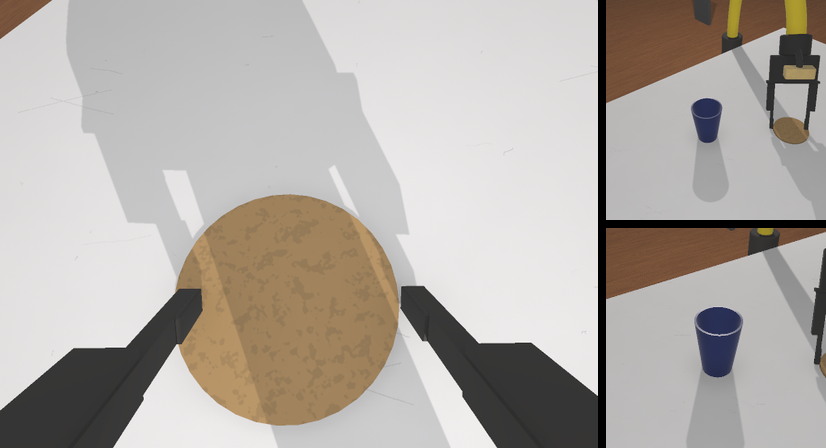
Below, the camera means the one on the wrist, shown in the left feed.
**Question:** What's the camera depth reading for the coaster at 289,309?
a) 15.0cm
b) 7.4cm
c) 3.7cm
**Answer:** a) 15.0cm

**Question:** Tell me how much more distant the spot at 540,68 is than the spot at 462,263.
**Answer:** 2.4cm

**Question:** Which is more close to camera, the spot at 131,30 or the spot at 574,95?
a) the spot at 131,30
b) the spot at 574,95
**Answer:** b) the spot at 574,95

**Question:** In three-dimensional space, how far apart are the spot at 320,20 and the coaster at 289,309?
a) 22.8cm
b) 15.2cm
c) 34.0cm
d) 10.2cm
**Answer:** b) 15.2cm

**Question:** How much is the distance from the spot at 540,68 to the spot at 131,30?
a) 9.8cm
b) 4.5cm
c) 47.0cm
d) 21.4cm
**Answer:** d) 21.4cm

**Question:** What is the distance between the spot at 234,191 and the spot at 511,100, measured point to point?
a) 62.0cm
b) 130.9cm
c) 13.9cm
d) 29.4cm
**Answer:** c) 13.9cm

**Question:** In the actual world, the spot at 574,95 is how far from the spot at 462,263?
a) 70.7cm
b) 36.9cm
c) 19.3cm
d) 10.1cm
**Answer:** d) 10.1cm

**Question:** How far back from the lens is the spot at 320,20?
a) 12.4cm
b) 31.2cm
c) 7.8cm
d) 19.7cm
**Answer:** d) 19.7cm

